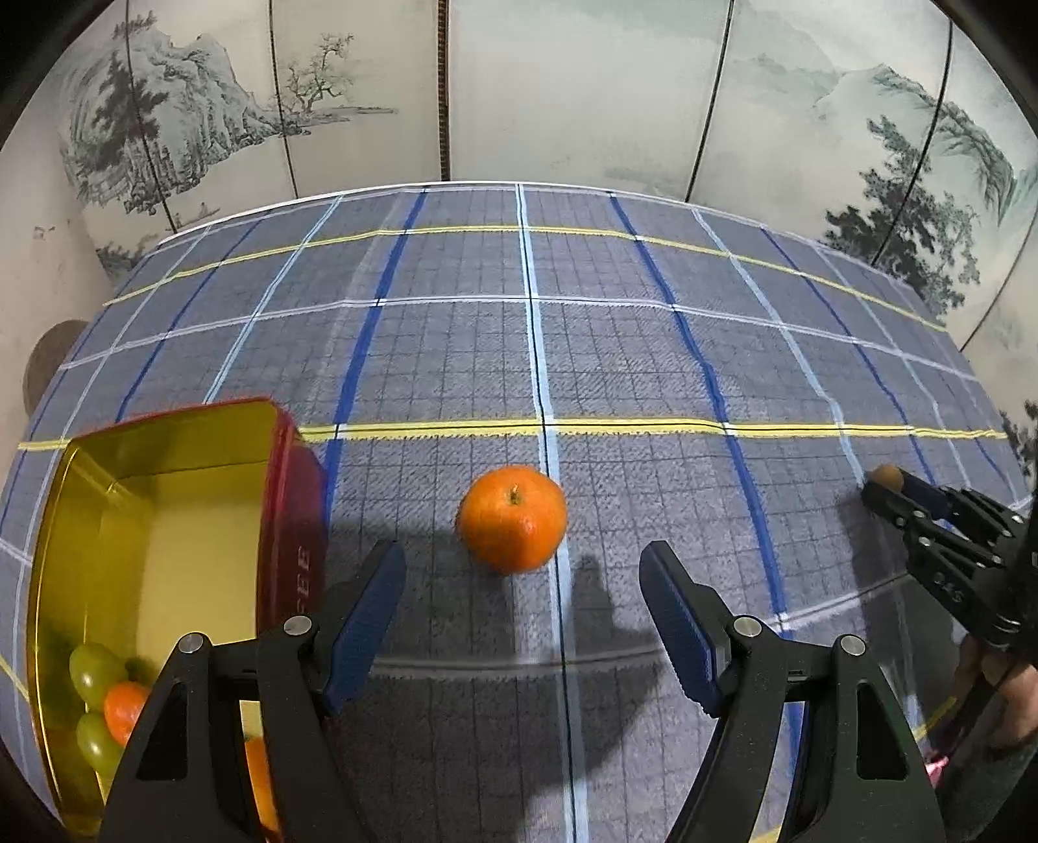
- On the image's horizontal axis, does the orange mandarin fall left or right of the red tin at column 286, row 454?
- Right.
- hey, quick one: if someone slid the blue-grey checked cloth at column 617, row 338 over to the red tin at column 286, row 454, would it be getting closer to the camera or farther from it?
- Closer.
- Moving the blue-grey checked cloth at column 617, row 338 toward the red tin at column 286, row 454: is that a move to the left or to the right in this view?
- Left.
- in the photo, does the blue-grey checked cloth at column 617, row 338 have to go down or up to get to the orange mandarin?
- Down.
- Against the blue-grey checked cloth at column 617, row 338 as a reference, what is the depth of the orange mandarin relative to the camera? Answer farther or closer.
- Closer.
